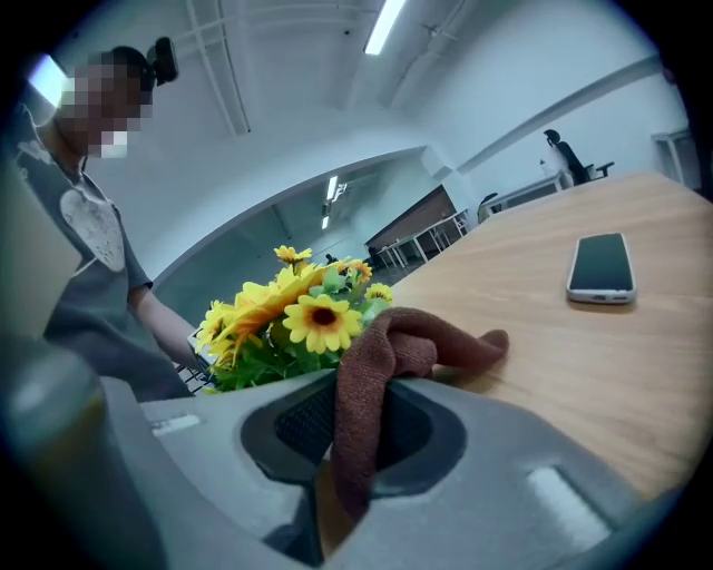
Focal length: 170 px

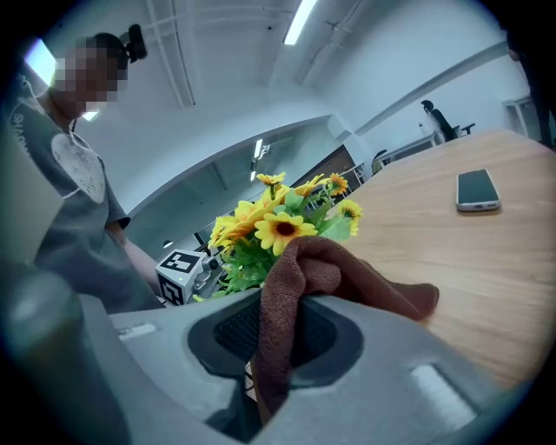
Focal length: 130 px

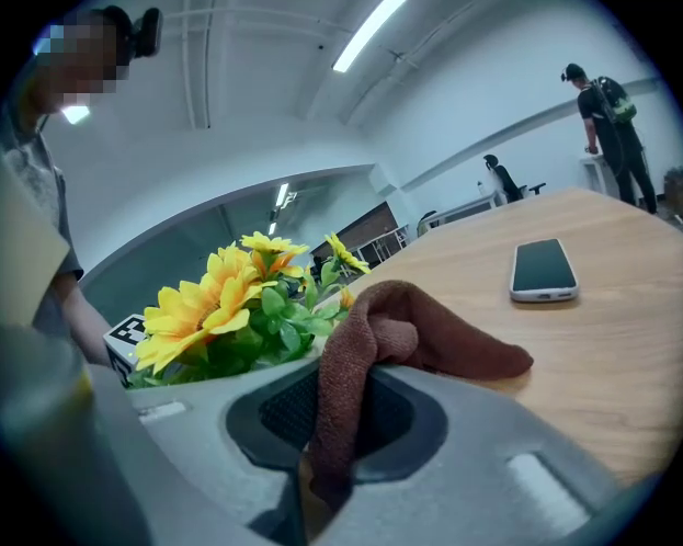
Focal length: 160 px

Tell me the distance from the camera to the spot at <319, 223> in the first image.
The spot at <319, 223> in the first image sits about 5.88 m away.
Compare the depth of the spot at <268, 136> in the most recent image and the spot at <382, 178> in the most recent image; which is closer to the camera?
The spot at <268, 136> in the most recent image, it seems.
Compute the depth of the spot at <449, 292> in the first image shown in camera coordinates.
Maybe 0.31 m.
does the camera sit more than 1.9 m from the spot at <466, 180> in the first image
yes
